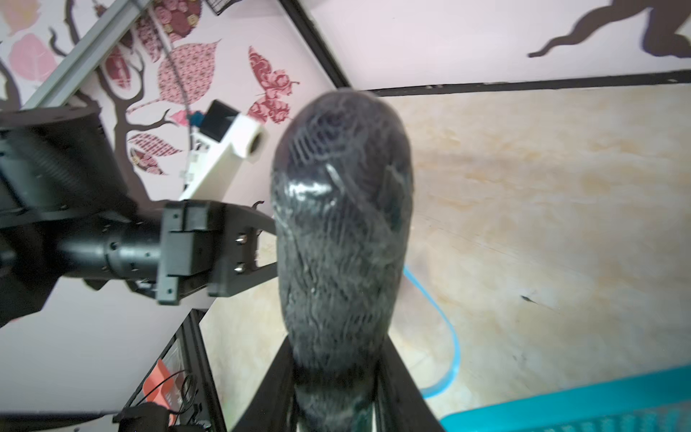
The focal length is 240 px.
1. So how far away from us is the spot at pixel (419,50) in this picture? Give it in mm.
~507 millimeters
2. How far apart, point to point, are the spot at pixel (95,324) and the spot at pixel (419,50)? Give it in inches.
~35.6 inches
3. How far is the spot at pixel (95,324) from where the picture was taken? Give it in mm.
~543 millimeters
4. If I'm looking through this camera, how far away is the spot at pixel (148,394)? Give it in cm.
~51.7 centimeters
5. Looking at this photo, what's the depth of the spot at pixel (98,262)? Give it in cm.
~18.5 centimeters
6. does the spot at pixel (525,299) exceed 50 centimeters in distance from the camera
no
